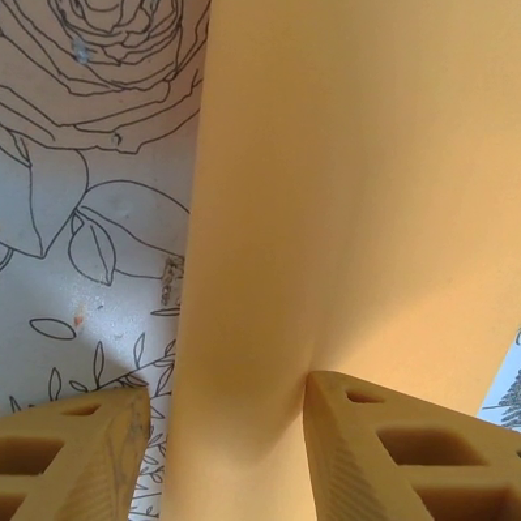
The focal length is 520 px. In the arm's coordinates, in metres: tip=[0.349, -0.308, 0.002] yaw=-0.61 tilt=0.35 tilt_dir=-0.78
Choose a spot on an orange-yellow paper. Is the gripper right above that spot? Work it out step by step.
Orange-yellow paper: at (417, 84)
Going straight down, the gripper lands at: (217, 399)
Offset right in the picture ≈ 0.034 m
Offset up in the picture ≈ 0.053 m
Picture right, in the arm's axes = (cos(yaw), sin(yaw)) = (cos(-0.61), sin(-0.61)) = (0.820, -0.573)
Picture up, in the arm's axes = (-sin(yaw), cos(yaw)) = (0.573, 0.820)
Move = offset right * picture right + offset up * picture up = 0.034 * (0.820, -0.573) + 0.053 * (0.573, 0.820) = (0.058, 0.024) m
New position = tip + move = (0.349, -0.308) + (0.058, 0.024) = (0.407, -0.284) m
Distance to move = sqrt(0.058^2 + 0.024^2) = 0.063 m
Lined up (within 0.02 m)? 0.063 >= 0.02, so no
